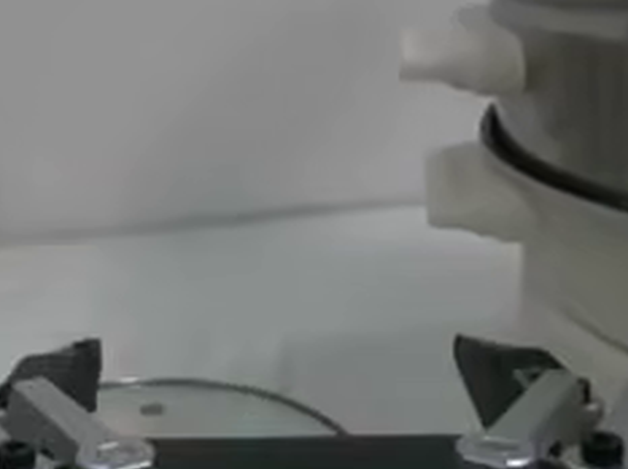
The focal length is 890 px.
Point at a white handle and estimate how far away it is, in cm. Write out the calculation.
Location: (470, 52)
Opposite edges: (402, 51), (524, 51)
Apparent span = 524 - 402 = 122 px
Actual span ≈ 4.4 cm
Depth = focal length × actual span / apparent span = 890 × 4.4 / 122 = 32.1 cm
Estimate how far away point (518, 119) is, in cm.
32.4
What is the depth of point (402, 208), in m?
0.696
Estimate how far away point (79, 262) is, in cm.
68.7
